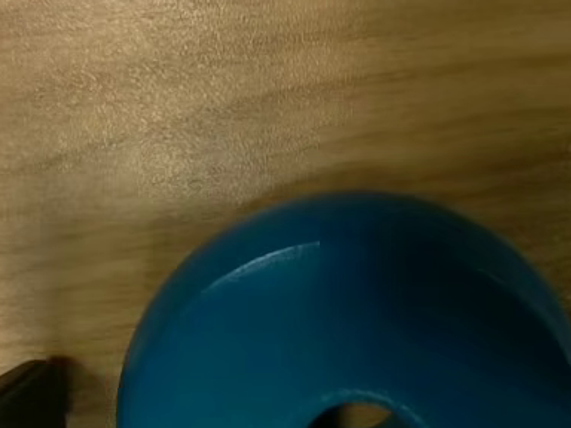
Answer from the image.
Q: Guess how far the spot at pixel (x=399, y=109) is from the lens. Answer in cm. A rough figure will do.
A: about 8 cm
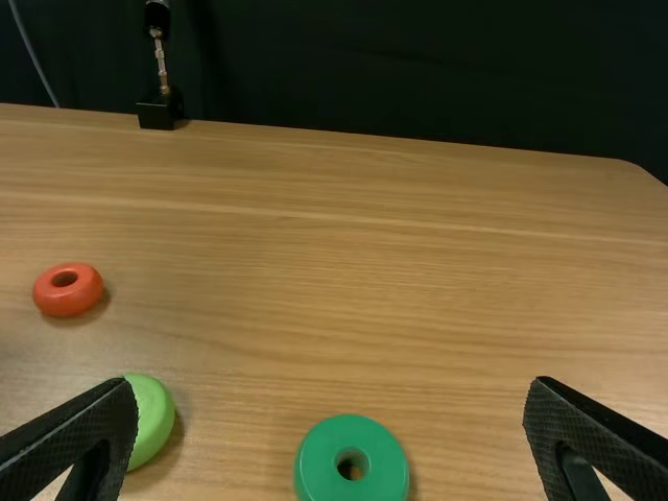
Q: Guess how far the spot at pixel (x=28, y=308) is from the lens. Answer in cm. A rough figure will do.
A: about 29 cm
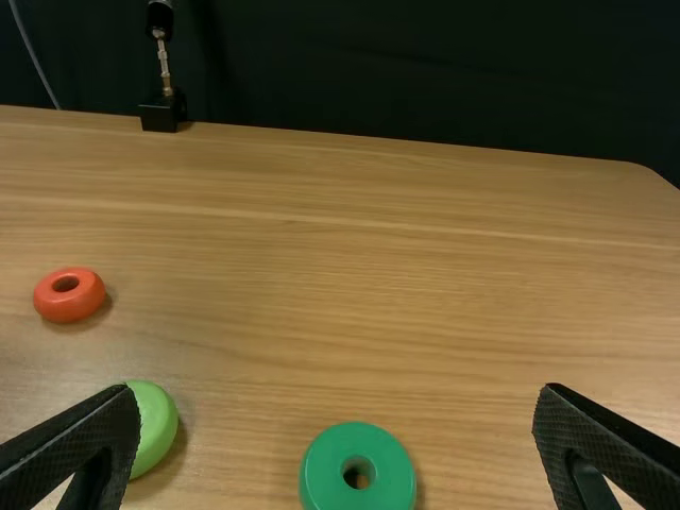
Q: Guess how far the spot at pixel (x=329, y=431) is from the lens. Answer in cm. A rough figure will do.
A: about 22 cm
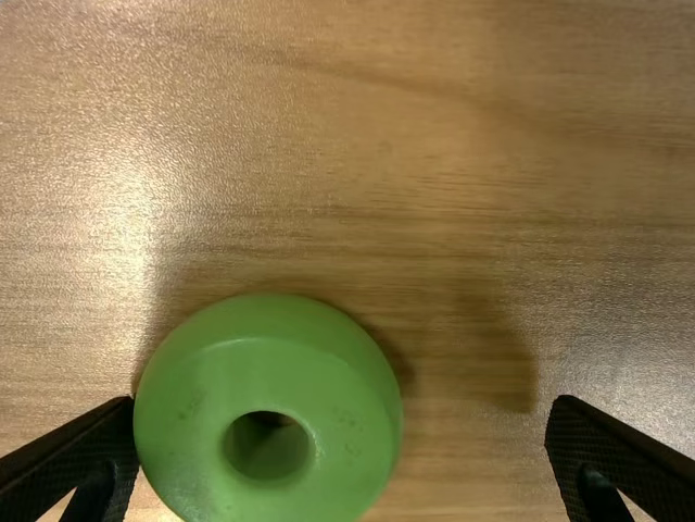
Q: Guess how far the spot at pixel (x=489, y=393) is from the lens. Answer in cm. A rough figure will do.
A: about 10 cm
